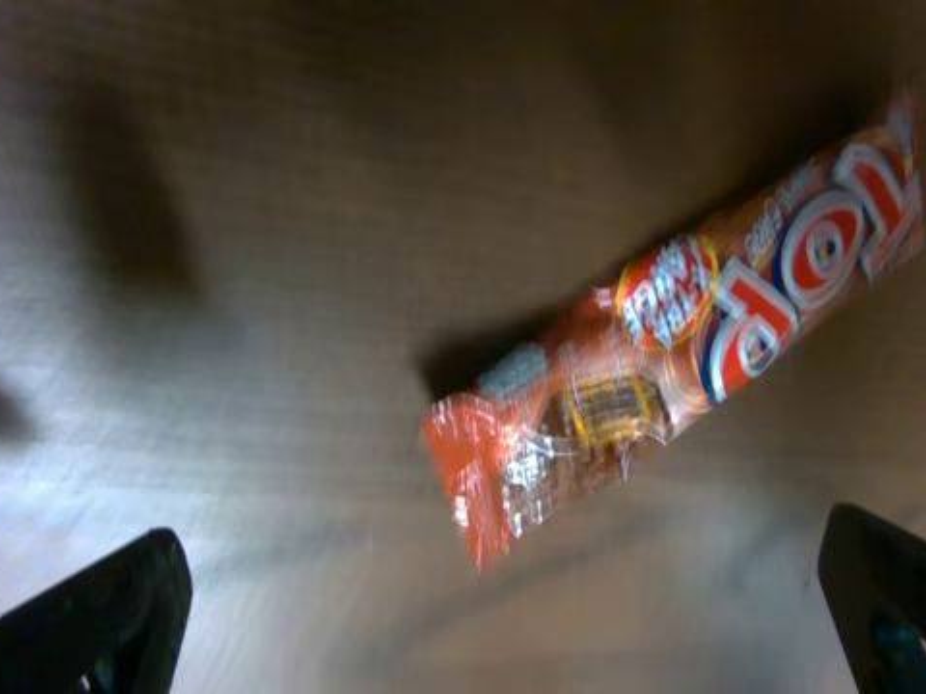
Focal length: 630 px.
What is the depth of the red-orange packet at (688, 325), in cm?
17.4
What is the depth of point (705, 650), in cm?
24.8
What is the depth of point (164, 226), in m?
0.124
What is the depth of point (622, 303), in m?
0.169
